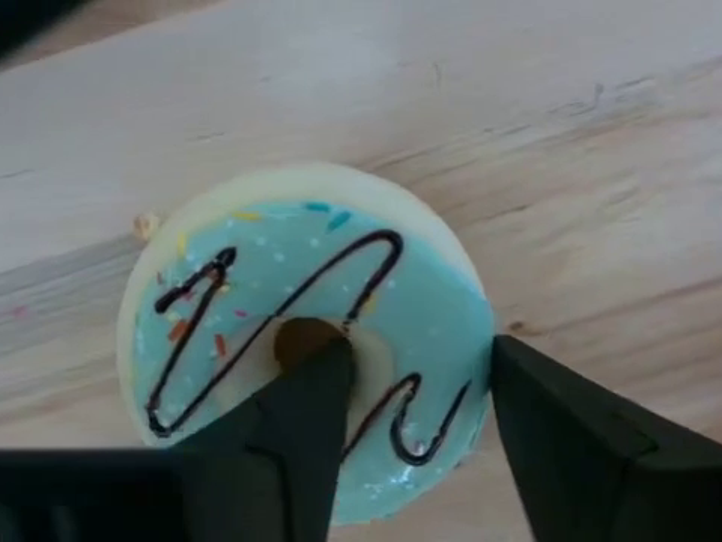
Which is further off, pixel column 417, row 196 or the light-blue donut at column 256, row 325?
pixel column 417, row 196
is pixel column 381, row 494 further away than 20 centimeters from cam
nope
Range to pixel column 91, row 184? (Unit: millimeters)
123 millimeters
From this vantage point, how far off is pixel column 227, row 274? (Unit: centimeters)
9.6 centimeters
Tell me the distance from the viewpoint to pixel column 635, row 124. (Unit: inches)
4.6 inches
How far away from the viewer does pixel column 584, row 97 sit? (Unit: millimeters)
116 millimeters
